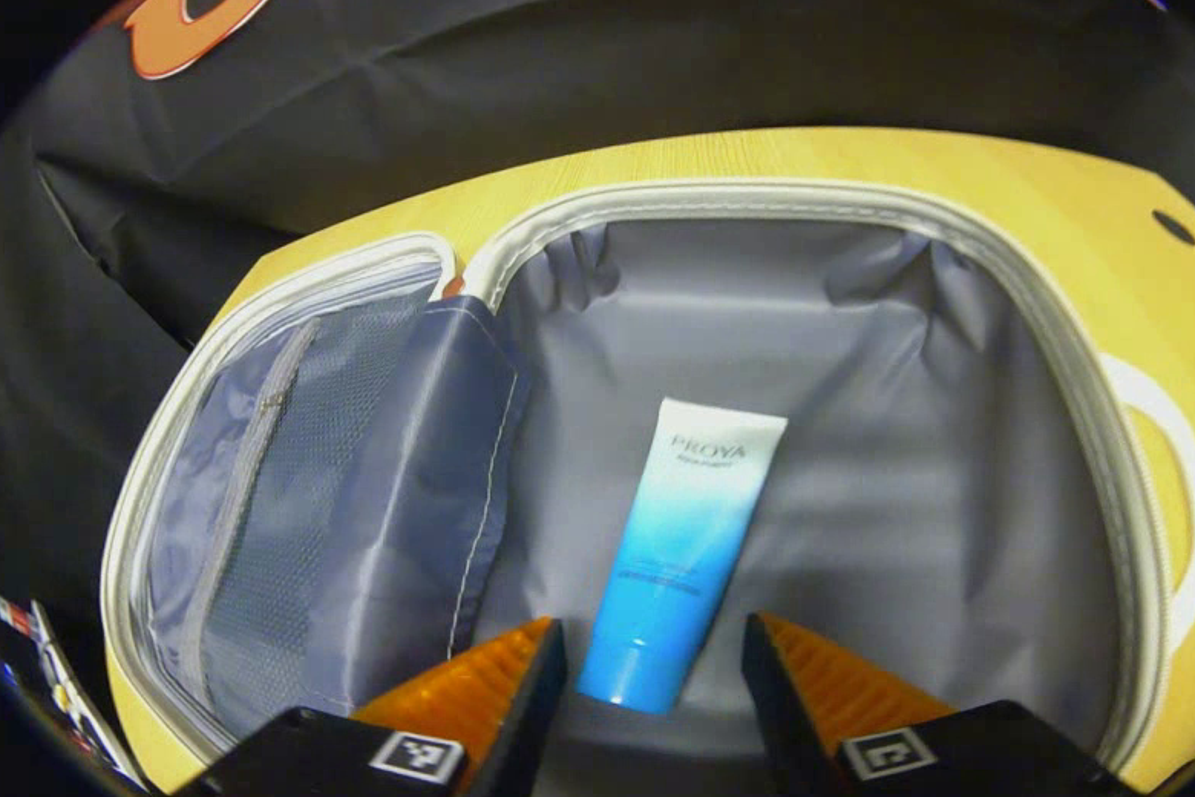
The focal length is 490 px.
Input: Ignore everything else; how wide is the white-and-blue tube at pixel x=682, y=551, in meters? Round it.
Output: approx. 0.04 m
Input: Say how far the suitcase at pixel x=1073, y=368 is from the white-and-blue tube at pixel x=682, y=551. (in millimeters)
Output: approx. 147 mm
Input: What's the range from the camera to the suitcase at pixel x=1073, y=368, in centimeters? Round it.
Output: approx. 12 cm
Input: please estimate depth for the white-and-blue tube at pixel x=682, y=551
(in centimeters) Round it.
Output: approx. 14 cm
